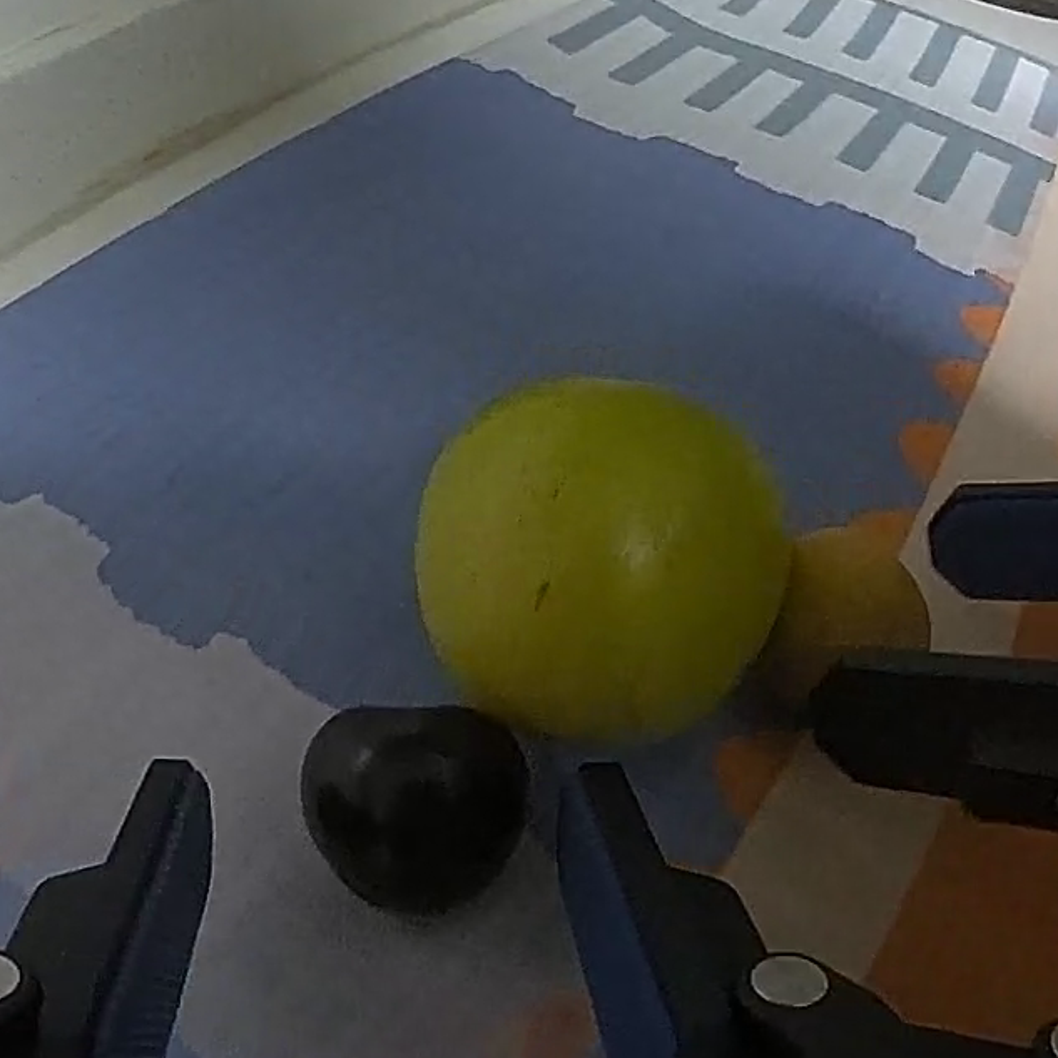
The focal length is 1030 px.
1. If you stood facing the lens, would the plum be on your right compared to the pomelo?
yes
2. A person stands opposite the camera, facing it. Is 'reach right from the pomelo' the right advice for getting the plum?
yes
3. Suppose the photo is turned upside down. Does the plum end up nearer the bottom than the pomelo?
no
